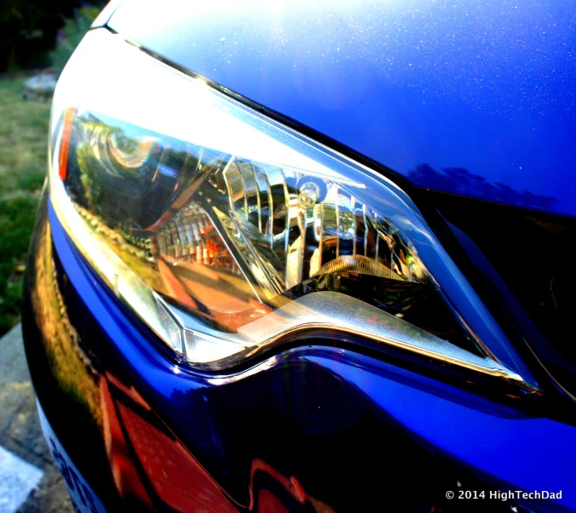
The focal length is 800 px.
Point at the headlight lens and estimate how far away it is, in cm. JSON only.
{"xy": [244, 224], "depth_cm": 76.9}
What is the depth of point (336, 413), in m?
0.72
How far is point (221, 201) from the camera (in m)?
0.78
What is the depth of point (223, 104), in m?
0.79
